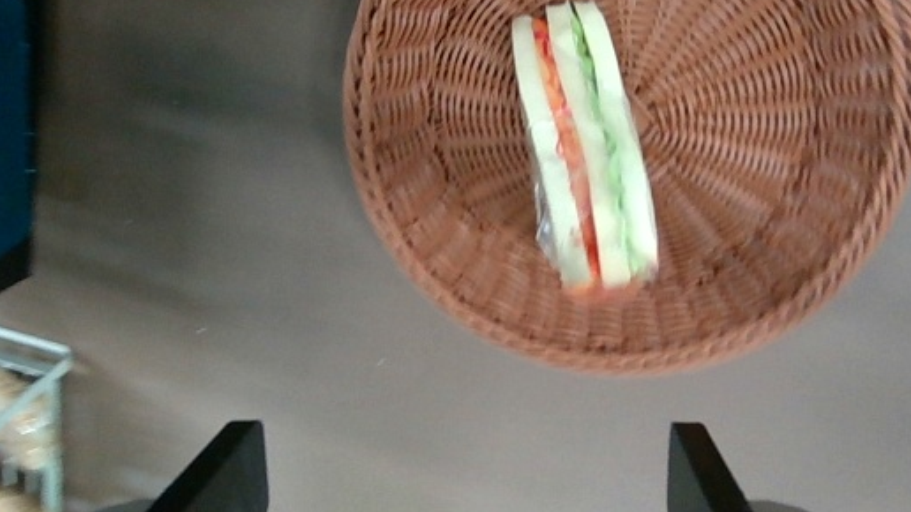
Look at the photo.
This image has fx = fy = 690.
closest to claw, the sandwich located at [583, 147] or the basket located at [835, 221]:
The sandwich.
